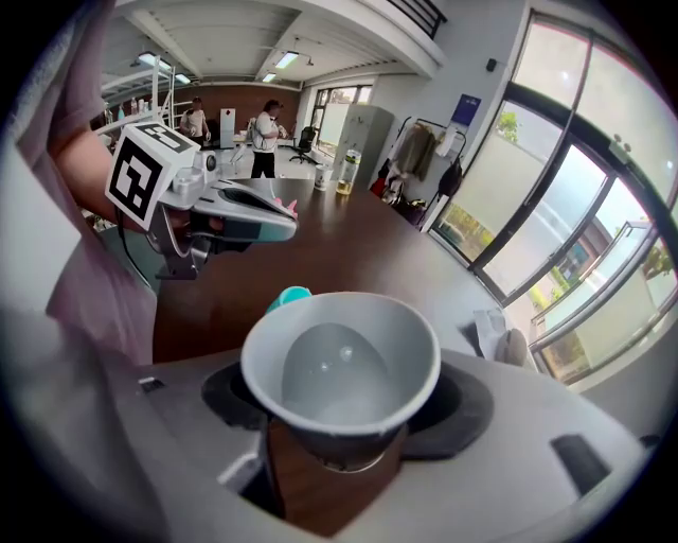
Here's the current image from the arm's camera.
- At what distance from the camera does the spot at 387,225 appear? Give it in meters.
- 0.55 meters or so.
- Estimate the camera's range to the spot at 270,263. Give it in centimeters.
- Around 31 centimeters.
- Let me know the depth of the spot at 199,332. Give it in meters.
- I'd say 0.18 meters.
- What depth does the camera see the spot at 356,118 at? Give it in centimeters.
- It's 229 centimeters away.
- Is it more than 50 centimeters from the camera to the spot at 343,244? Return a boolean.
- false
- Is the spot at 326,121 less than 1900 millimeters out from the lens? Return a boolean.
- false
